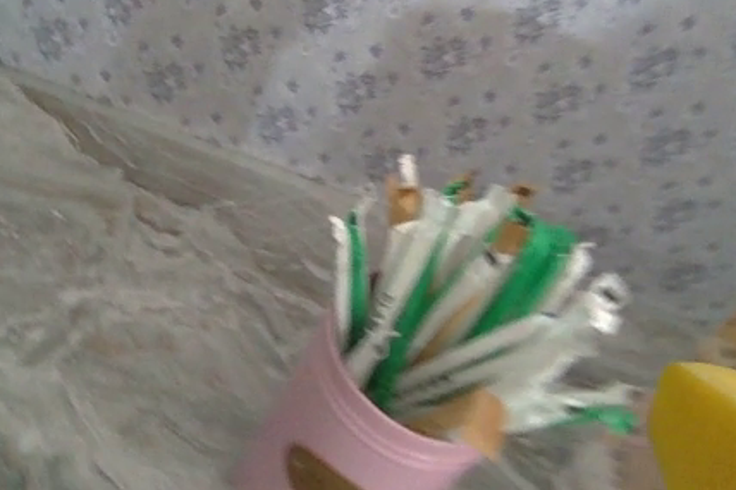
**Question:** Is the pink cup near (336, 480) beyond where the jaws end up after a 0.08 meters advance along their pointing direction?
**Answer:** yes

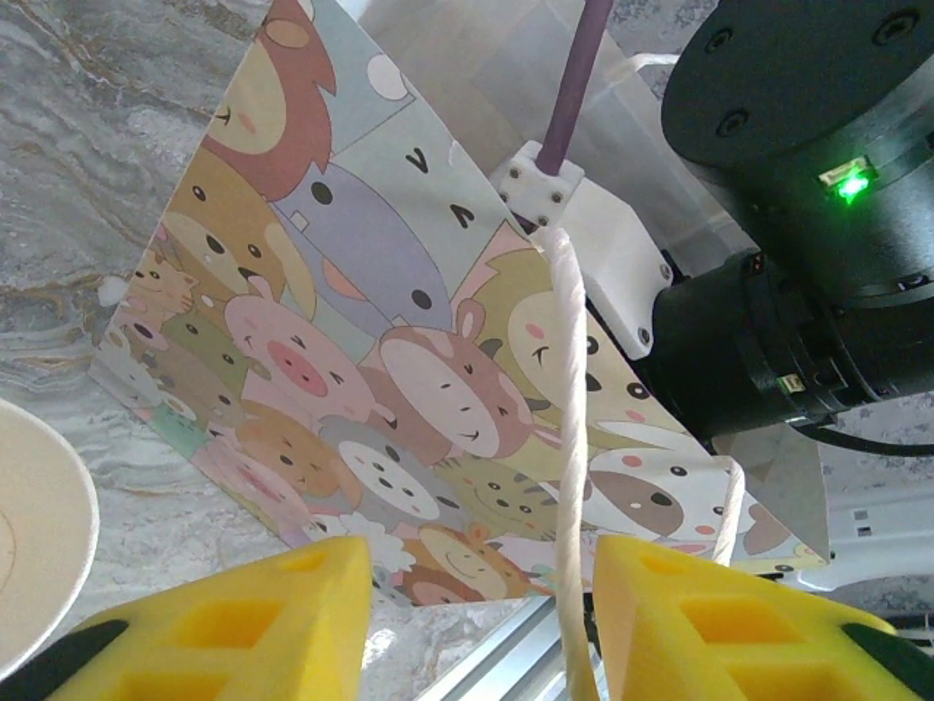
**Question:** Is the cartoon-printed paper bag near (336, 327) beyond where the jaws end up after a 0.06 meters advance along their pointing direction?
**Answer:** yes

